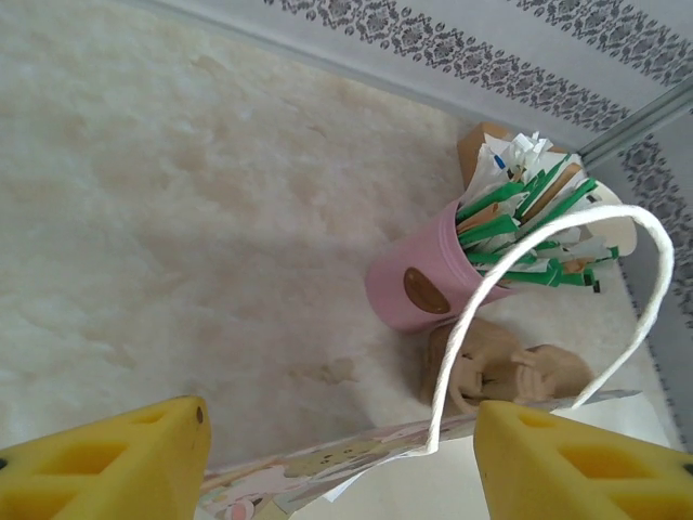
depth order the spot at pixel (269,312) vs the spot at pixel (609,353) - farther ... the spot at pixel (609,353)
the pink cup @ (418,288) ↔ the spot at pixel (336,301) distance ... 9.8 cm
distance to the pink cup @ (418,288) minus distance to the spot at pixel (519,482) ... 34.8 cm
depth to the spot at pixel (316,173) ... 53.0 cm
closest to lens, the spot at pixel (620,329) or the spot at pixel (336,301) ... the spot at pixel (336,301)
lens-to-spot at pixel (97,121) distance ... 42.7 cm
